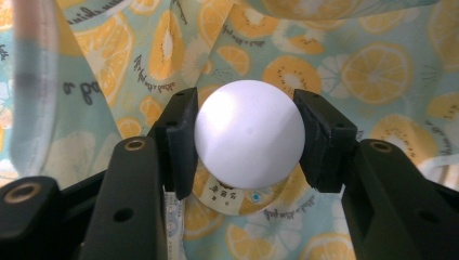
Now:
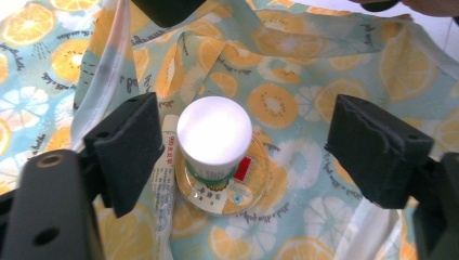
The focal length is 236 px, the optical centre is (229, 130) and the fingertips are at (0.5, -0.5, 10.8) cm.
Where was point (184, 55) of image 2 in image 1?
[183, 25]
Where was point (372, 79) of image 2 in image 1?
[419, 42]
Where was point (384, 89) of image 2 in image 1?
[436, 54]
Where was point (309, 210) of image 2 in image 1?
[337, 203]
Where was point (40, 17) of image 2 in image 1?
out of view
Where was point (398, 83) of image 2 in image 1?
[456, 47]
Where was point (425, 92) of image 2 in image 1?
out of view
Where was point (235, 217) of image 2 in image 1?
[254, 214]
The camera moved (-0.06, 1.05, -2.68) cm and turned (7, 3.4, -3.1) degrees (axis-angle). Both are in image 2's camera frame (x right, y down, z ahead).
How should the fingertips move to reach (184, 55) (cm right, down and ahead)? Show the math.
Same point in image 1: (183, 25)
Lens distortion: small
Corrected for the turn = (183, 25) rotated by (-7, -3.4, 3.1) degrees = (176, 54)
Shift in x = 176 - 184 = -8 px, too small to triangulate
Depth by eye ≈ 22.9 cm
Right of the camera = (x - centre x) * depth / focal length = (184 - 229) * 22.9 / 236 = -4.4 cm
Down from the camera = (y - centre y) * depth / focal length = (55 - 130) * 22.9 / 236 = -7.3 cm
From the fingertips = (right, down, depth) - fingertips = (-4.4, -7.3, 22.9) - (0.5, -0.5, 10.8) = (-4.9, -6.8, 12.1) cm
Between the fingers? no
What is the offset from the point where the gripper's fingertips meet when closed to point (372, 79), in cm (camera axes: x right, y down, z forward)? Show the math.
Same point in image 1: (419, 42)
Lens distortion: small
Corrected for the turn = (419, 42) rotated by (-7, -3.4, 3.1) degrees = (395, 86)
Shift in x = 395 - 372 = 23 px
Pixels from centre = 395 - 229 = 166 px
Depth = (focal length * move right - pixels from centre * move ahead) / shift = (236 * (-0.06) - 166 * (-2.68)) / 23 = (-14.16 - (-444.88)) / 23 = 430.72 / 23 = 18.7 cm
Right of the camera ≈ 11.5 cm
Down from the camera ≈ -4.0 cm
From the fingertips = (right, down, depth) - fingertips = (11.5, -4.0, 18.7) - (0.5, -0.5, 10.8) = (11.0, -3.5, 7.9) cm
Between the fingers? no
